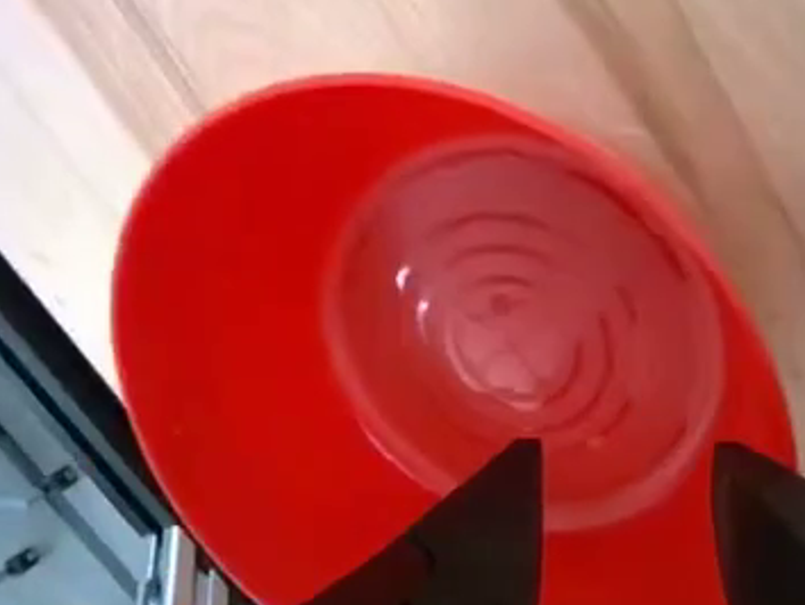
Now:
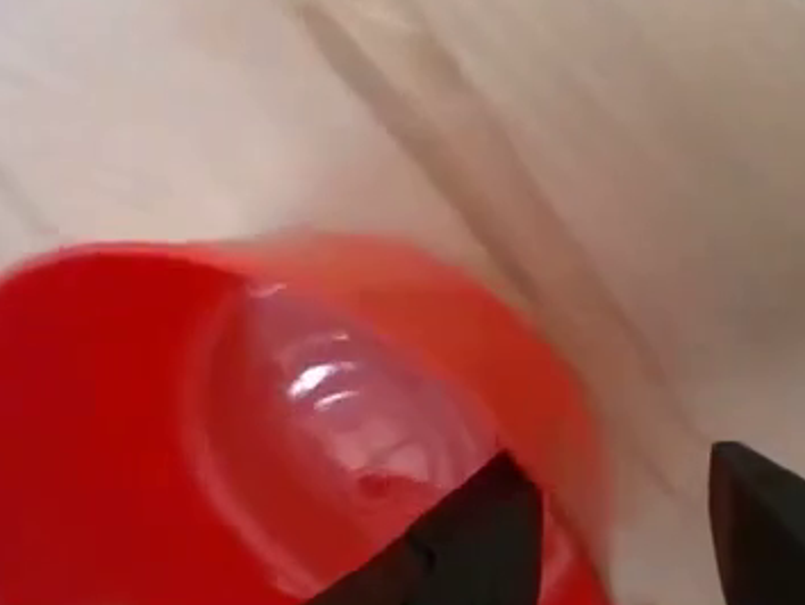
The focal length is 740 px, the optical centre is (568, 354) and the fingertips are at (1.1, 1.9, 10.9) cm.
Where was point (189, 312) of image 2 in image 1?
[349, 182]
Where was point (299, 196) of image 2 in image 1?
[472, 66]
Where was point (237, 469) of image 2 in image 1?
[369, 369]
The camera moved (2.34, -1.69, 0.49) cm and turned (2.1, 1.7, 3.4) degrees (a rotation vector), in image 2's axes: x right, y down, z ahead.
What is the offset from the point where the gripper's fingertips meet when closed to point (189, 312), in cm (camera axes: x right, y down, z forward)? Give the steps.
In image 1: (349, 182)
Lens distortion: small
Without the rotation = (349, 182) rotated by (-2.1, -1.7, -3.4) degrees = (318, 223)
Disparity in x = 318 - 189 = 129 px
Pixels from centre = 318 - 568 = -250 px
Depth = (focal length · move right - pixels from centre · move ahead) / disparity = (740 · 2.34 - (-250) · 0.49) / 129 = (1731.6 - (-122.5)) / 129 = 1854.1 / 129 = 14.4 cm
Right of the camera = (x - centre x) · depth / focal length = (189 - 568) · 14.4 / 740 = -7.4 cm
Down from the camera = (y - centre y) · depth / focal length = (312 - 354) · 14.4 / 740 = -0.8 cm
From the fingertips = (right, down, depth) - fingertips = (-7.4, -0.8, 14.4) - (1.1, 1.9, 10.9) = (-8.5, -2.7, 3.5) cm
Would the fingertips close on that exact spot? no
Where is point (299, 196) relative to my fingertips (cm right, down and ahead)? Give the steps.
In image 1: (472, 66)
Lens distortion: small
Without the rotation = (472, 66) rotated by (-2.1, -1.7, -3.4) degrees = (435, 102)
Disparity in x = 435 - 299 = 136 px
Pixels from centre = 435 - 568 = -133 px
Depth = (focal length · move right - pixels from centre · move ahead) / disparity = (740 · 2.34 - (-133) · 0.49) / 136 = (1731.6 - (-65.17)) / 136 = 1796.77 / 136 = 13.2 cm
Right of the camera = (x - centre x) · depth / focal length = (299 - 568) · 13.2 / 740 = -4.8 cm
Down from the camera = (y - centre y) · depth / focal length = (196 - 354) · 13.2 / 740 = -2.8 cm
From the fingertips = (right, down, depth) - fingertips = (-4.8, -2.8, 13.2) - (1.1, 1.9, 10.9) = (-5.9, -4.7, 2.3) cm
Would the fingertips close on that exact spot? no
